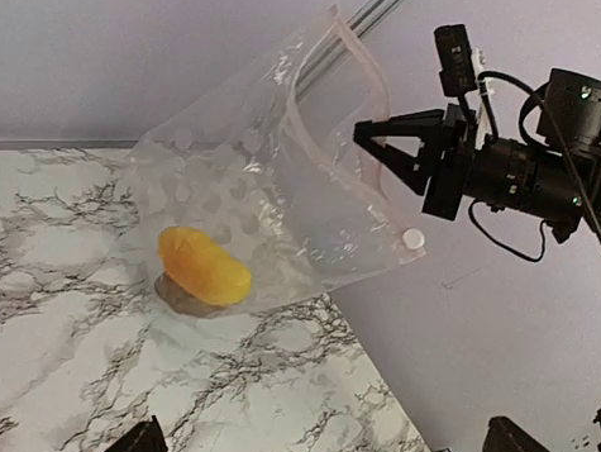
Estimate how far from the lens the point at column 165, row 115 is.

~64.7 cm

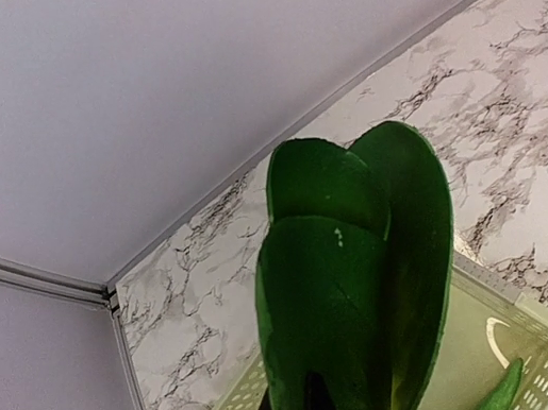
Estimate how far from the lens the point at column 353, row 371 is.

~8.0 cm

